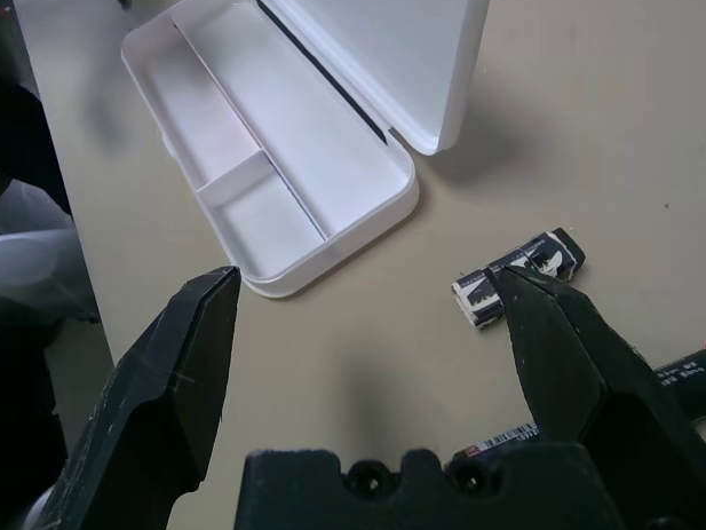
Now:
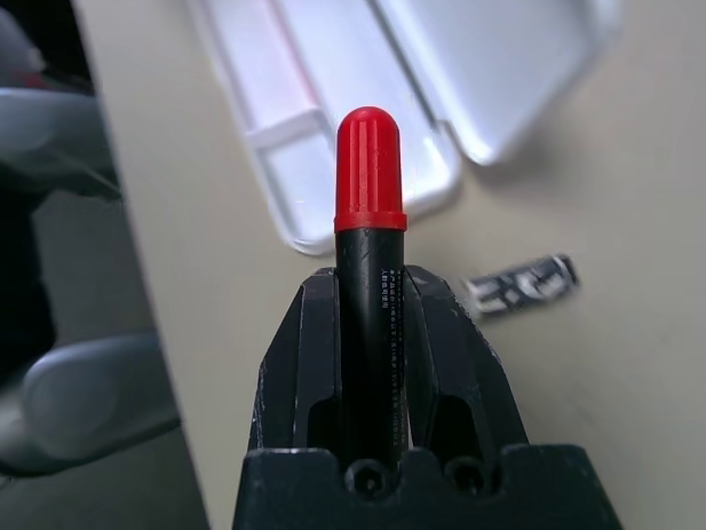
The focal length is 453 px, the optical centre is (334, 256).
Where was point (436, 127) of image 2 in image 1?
[385, 138]
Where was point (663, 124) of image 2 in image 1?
[625, 78]
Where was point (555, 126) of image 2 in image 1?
[512, 111]
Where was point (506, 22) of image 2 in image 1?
[407, 2]
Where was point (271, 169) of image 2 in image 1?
[230, 223]
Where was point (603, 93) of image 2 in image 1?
[553, 68]
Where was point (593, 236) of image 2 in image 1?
[586, 205]
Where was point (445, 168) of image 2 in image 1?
[404, 173]
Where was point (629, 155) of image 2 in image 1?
[600, 115]
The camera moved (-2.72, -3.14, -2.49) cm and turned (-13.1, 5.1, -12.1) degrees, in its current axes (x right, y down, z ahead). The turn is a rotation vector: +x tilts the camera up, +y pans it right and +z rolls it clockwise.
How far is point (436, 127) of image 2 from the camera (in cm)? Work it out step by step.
Match in image 1: (385, 138)
Lens distortion: small
Corrected for the turn = (385, 138) rotated by (13.1, -5.1, 12.1) degrees = (384, 31)
Disparity in y = 31 - 127 = -96 px
Pixels from centre = 31 - 256 = -225 px
Depth = (focal length * move down - pixels from centre * move ahead) / disparity = (453 * (-3.14) - (-225) * (-2.49)) / (-96) = (-1422.42 - 560.25) / (-96) = -1982.67 / (-96) = 20.7 cm
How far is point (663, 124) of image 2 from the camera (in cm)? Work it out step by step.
Match in image 1: (625, 78)
Lens distortion: small
Corrected for the turn = (625, 78) rotated by (13.1, -5.1, 12.1) degrees = (641, 28)
Disparity in y = 28 - 124 = -96 px
Pixels from centre = 28 - 256 = -228 px
Depth = (focal length * move down - pixels from centre * move ahead) / disparity = (453 * (-3.14) - (-228) * (-2.49)) / (-96) = (-1422.42 - 567.72) / (-96) = -1990.14 / (-96) = 20.7 cm
